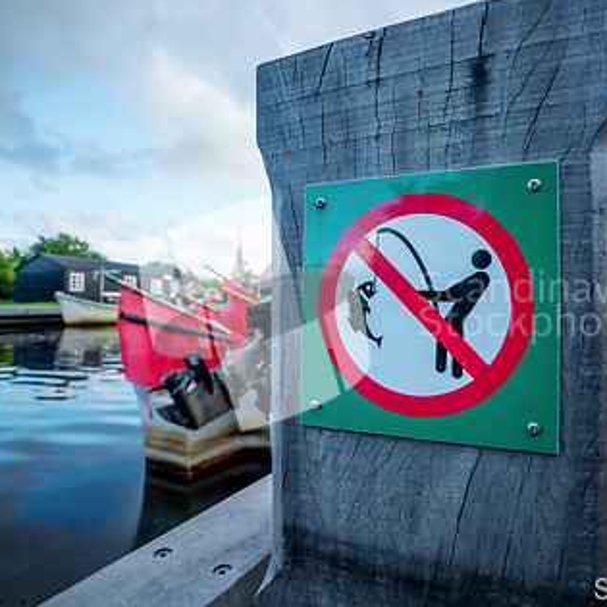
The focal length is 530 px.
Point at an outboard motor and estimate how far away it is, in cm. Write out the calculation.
Pixel: (226, 380)
Edges: (174, 422), (270, 336)
Apparent size = √((270 - 174)² + (422 - 336)²) = 129 px
True size ≈ 110.2 cm
Distance from the camera = focal length × true size / apparent size = 530 × 110.2 / 129 = 452.8 cm
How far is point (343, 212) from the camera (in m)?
1.58
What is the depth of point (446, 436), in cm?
149.9
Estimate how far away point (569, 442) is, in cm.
144.9
